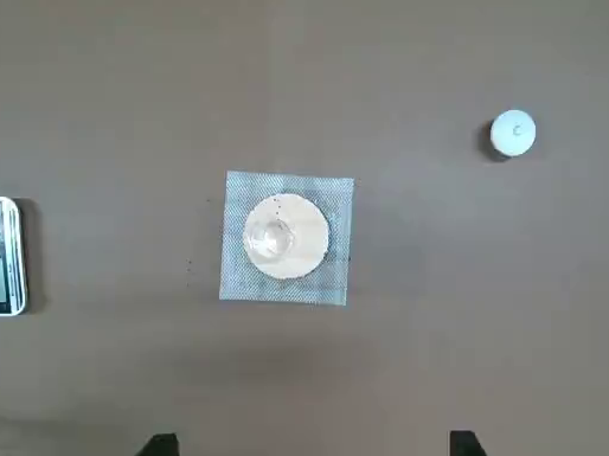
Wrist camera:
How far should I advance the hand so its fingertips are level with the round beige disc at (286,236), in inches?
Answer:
11.6
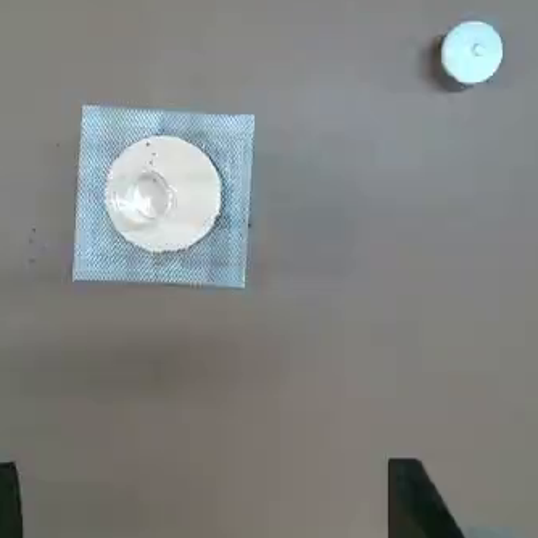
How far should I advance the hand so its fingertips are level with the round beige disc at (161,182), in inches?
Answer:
11.7
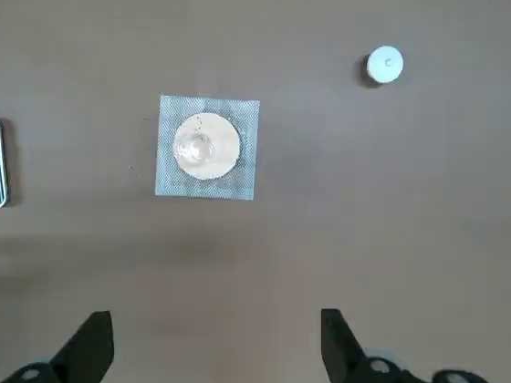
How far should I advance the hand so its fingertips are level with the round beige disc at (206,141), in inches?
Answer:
11.5
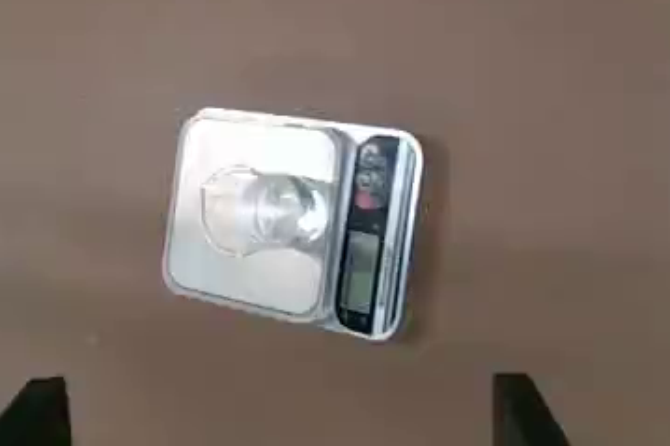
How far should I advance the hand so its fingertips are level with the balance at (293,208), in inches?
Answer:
14.3
